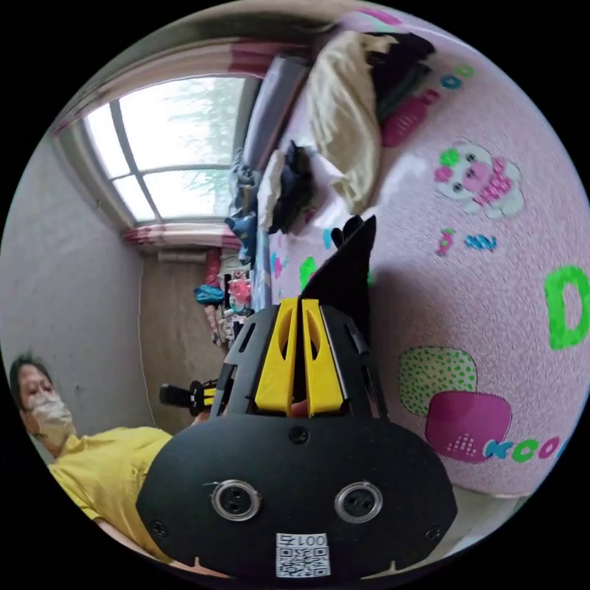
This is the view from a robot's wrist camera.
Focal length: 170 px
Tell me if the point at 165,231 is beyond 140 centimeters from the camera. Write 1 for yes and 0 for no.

1

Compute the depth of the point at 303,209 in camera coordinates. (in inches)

26.2 inches

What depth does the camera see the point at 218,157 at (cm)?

157.1 centimeters

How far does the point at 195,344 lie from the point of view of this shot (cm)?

319.8 centimeters

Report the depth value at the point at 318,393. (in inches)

2.4 inches

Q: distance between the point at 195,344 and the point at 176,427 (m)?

2.171 meters

